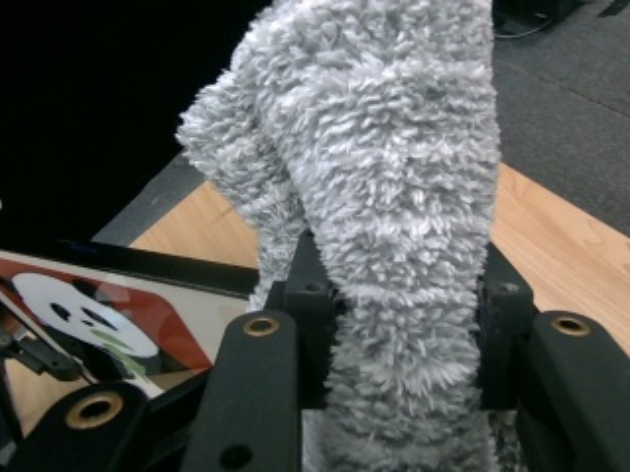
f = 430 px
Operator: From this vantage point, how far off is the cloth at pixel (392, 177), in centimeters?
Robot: The cloth at pixel (392, 177) sits about 7.5 cm away.
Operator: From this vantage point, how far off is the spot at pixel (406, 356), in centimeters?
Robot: The spot at pixel (406, 356) sits about 7.6 cm away.
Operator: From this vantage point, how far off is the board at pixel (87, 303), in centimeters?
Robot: The board at pixel (87, 303) sits about 21.6 cm away.
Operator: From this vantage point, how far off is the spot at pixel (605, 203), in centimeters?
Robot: The spot at pixel (605, 203) sits about 102.0 cm away.
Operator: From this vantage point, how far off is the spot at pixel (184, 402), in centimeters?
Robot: The spot at pixel (184, 402) sits about 6.9 cm away.
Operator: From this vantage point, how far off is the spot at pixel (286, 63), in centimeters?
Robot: The spot at pixel (286, 63) sits about 8.2 cm away.
